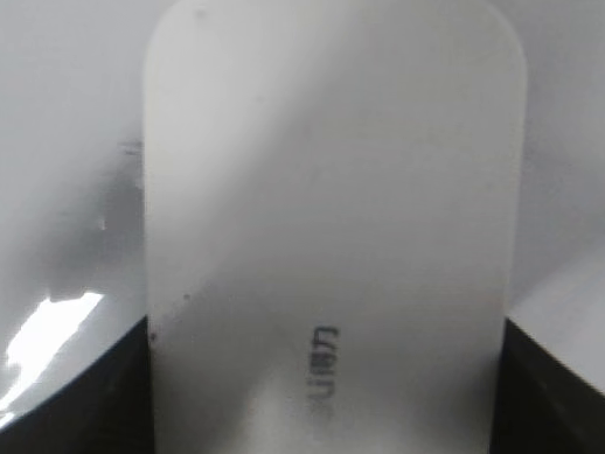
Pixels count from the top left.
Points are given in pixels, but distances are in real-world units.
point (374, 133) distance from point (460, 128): 14mm
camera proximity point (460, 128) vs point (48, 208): point (460, 128)
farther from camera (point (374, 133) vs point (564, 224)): point (564, 224)
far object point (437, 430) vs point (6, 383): point (6, 383)
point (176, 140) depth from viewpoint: 90mm
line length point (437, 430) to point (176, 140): 66mm
